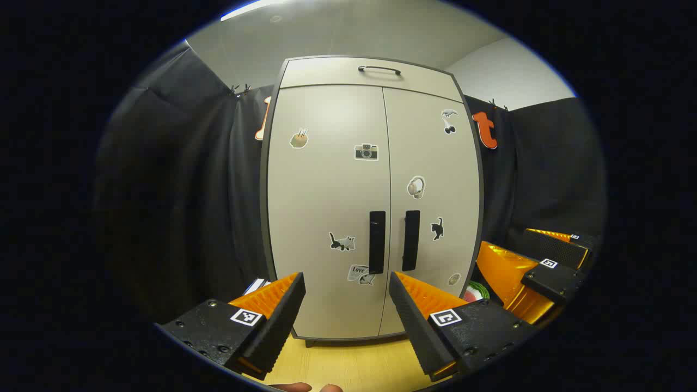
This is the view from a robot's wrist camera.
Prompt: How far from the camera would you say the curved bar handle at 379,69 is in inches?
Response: Around 13.3 inches

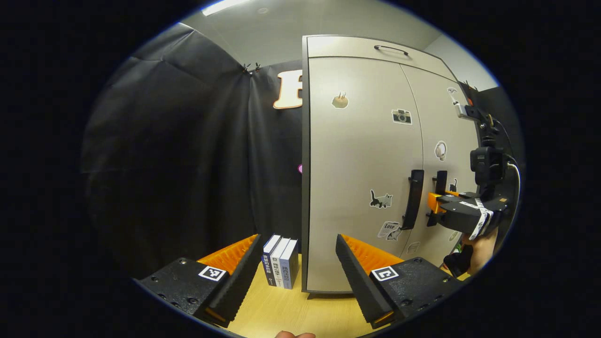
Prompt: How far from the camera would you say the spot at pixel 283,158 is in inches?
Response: Around 30.1 inches

